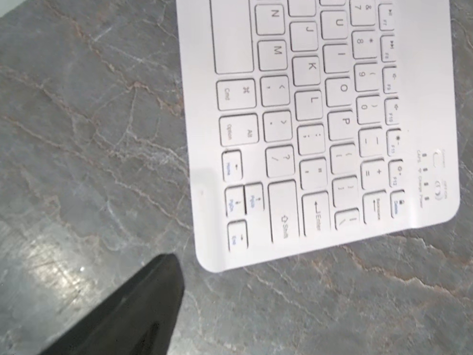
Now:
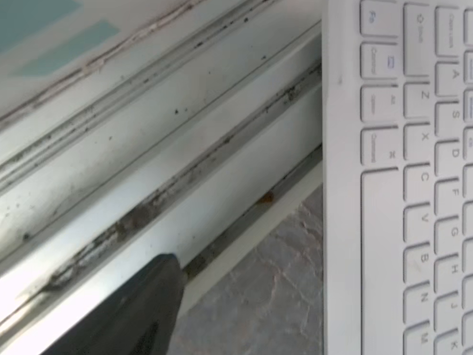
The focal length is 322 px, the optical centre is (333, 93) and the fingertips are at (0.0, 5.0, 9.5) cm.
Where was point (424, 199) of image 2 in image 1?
out of view
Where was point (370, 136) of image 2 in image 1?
out of view
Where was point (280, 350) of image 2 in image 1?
[139, 36]
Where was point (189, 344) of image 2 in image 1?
[55, 8]
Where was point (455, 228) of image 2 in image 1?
out of view
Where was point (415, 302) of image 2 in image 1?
[266, 15]
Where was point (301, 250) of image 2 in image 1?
out of view
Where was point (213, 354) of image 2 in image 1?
[77, 22]
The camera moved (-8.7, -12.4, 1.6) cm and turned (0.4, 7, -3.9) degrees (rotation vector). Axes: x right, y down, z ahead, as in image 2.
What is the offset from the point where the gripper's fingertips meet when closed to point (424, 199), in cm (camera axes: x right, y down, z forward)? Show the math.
In image 1: out of view, so can't triangulate
Estimated depth ≈ 14.4 cm
Right of the camera ≈ 4.1 cm
Down from the camera ≈ 4.5 cm
From the fingertips = (right, down, depth) − fingertips = (4.1, 4.5, 14.4) − (0.0, 5.0, 9.5) = (4.1, -0.5, 4.9) cm
Would closing now pinch that exact spot? no
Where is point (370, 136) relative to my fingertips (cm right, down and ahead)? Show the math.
In image 1: out of view, so can't triangulate
Estimated depth ≈ 13.0 cm
Right of the camera = (x − centre x) × depth ÷ focal length = (370 − 333) × 13.0 ÷ 322 = 1.5 cm
Down from the camera = (y − centre y) × depth ÷ focal length = (136 − 93) × 13.0 ÷ 322 = 1.7 cm
From the fingertips = (right, down, depth) − fingertips = (1.5, 1.7, 13.0) − (0.0, 5.0, 9.5) = (1.5, -3.3, 3.5) cm
Would closing now pinch that exact spot? no
